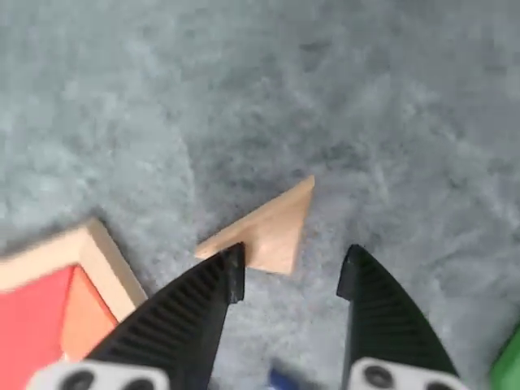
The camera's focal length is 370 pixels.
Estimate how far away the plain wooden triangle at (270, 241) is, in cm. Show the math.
True size ≈ 2.6 cm
Edges: (251, 211), (290, 274)
Size in pixels = √((290 − 251)² + (274 − 211)²) = 74 px
Distance = focal length × true size / size in pixels = 370 × 2.6 / 74 = 13.0 cm
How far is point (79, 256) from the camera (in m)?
0.124
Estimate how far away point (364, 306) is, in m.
0.095
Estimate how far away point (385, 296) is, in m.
0.098
